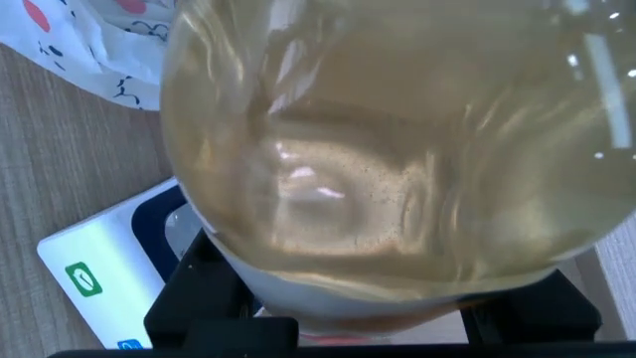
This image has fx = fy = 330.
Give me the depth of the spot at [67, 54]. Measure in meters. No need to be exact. 0.15 meters.
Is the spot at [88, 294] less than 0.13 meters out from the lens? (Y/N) N.
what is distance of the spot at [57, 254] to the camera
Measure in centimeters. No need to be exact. 16 centimeters.
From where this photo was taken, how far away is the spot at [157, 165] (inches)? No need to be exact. 9 inches.
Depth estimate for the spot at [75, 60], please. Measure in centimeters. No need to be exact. 16 centimeters.
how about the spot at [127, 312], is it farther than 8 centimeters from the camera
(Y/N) Y.
